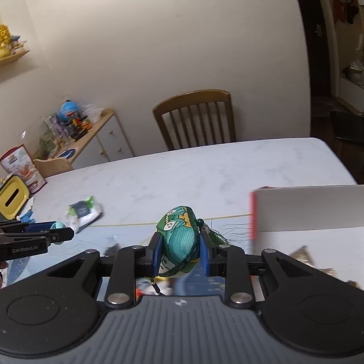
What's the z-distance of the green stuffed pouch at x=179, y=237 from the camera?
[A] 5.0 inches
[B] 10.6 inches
[A]
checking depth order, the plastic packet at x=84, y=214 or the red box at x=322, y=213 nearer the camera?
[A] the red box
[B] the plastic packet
[A]
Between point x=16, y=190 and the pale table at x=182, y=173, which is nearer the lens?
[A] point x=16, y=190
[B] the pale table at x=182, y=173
[B]
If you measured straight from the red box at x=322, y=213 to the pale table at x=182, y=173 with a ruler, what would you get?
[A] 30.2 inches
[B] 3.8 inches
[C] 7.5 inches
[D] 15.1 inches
[D]
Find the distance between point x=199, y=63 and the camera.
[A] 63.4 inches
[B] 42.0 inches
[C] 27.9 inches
[B]
